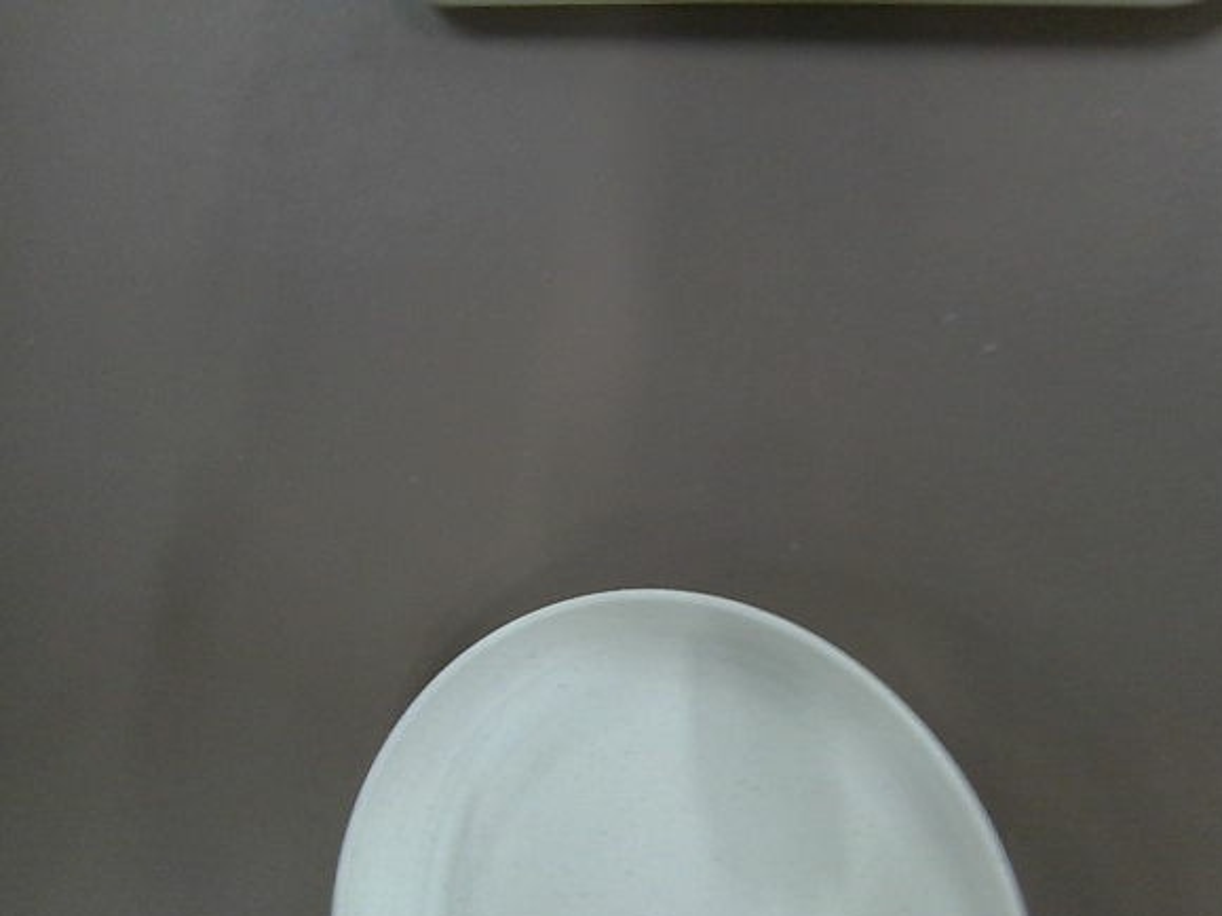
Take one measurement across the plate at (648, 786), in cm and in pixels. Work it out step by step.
Real size: about 17.8 cm
Edge pixels: (357, 802), (976, 802)
Size in pixels = 976 - 357 = 619 px
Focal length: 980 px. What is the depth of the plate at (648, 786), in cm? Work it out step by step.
Depth = focal length * real size / size in pixels = 980 * 17.8 / 619 = 28.2 cm
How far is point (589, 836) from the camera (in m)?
0.295
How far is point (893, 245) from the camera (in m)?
0.292
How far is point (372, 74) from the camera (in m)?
0.373
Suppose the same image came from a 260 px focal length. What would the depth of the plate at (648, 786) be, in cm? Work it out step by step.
Depth = focal length * real size / size in pixels = 260 * 17.8 / 619 = 7.5 cm
